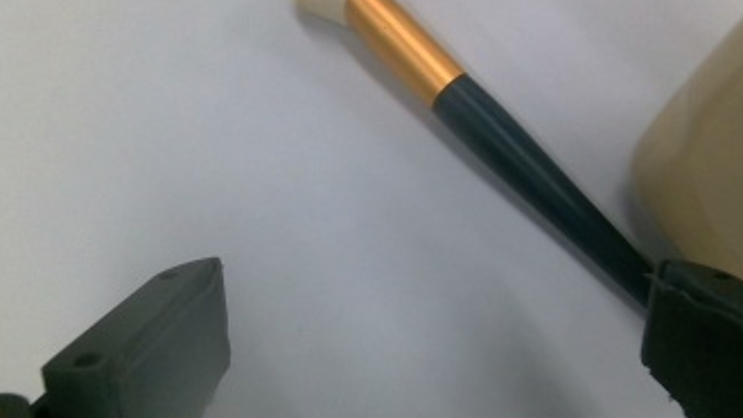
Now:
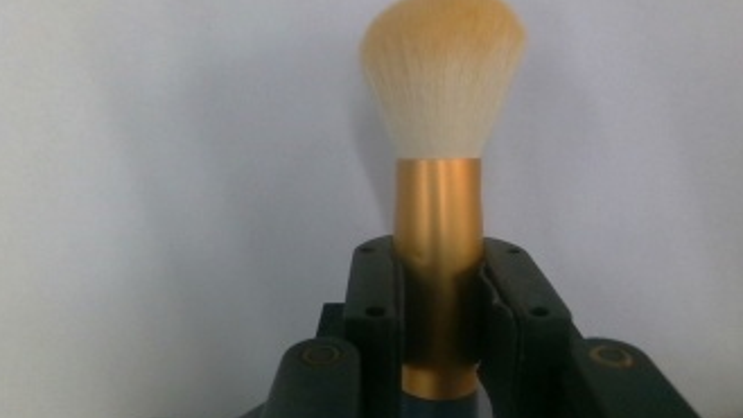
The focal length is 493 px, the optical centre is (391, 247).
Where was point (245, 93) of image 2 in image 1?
[264, 32]
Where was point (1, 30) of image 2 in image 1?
[105, 38]
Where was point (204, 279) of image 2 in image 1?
[256, 147]
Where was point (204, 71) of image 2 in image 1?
[236, 27]
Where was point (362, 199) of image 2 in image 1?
[354, 72]
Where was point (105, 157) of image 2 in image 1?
[178, 90]
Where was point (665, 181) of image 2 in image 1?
[550, 13]
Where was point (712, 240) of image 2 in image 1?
[597, 37]
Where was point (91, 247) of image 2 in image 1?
[174, 147]
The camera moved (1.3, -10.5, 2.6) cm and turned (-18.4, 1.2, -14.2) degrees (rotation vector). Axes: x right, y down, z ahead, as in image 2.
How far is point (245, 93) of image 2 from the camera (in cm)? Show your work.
Same point in image 1: (264, 32)
Lens distortion: small
Without the rotation = (264, 32) rotated by (18.4, -1.2, 14.2) degrees = (314, -233)
Parallax in y = -233 - 93 = -326 px
Pixels from centre = -233 - 247 = -480 px
Depth = (focal length * move down - pixels from centre * move ahead) / parallax = (493 * (-10.5) - (-480) * 2.6) / (-326) = (-5176.5 - (-1248)) / (-326) = -3928.5 / (-326) = 12.1 cm
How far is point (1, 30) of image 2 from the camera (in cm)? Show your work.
Same point in image 1: (105, 38)
Lens distortion: small
Without the rotation = (105, 38) rotated by (18.4, -1.2, 14.2) degrees = (114, -283)
Parallax in y = -283 - 30 = -313 px
Pixels from centre = -283 - 247 = -530 px
Depth = (focal length * move down - pixels from centre * move ahead) / parallax = (493 * (-10.5) - (-530) * 2.6) / (-313) = (-5176.5 - (-1378)) / (-313) = -3798.5 / (-313) = 12.1 cm
